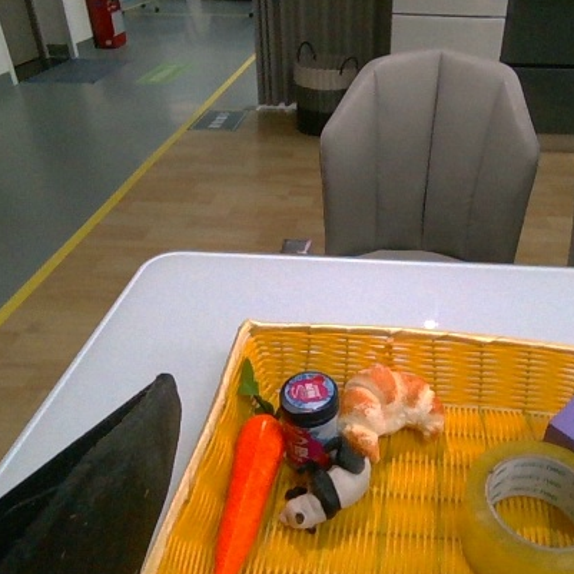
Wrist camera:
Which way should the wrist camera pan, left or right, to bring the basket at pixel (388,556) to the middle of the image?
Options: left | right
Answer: right
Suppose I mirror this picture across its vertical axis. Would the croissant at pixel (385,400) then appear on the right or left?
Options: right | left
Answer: left
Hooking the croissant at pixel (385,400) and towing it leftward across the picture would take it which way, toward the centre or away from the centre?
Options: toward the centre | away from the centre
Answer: toward the centre
